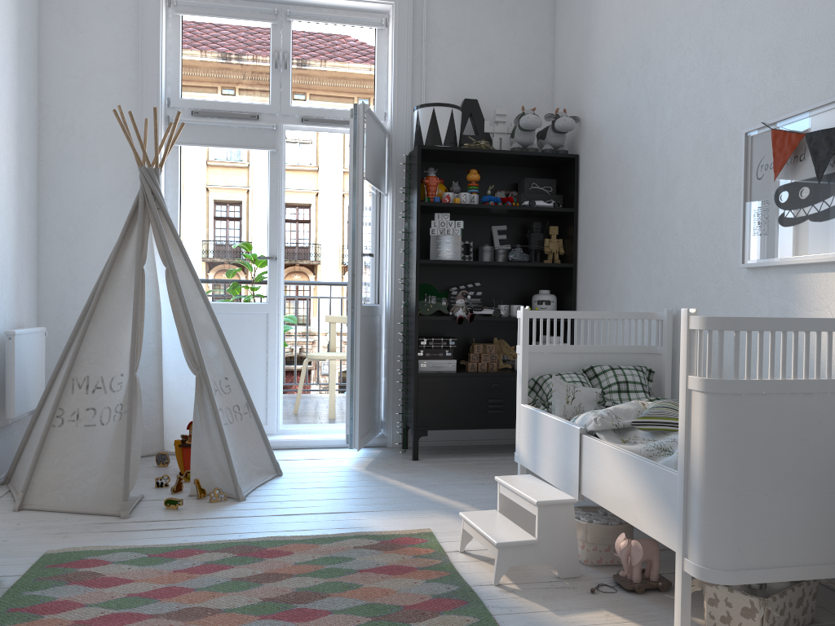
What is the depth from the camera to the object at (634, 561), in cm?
215.4
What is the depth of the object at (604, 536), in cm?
242.8
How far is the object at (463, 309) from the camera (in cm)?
388.5
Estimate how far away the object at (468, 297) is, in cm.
416.3
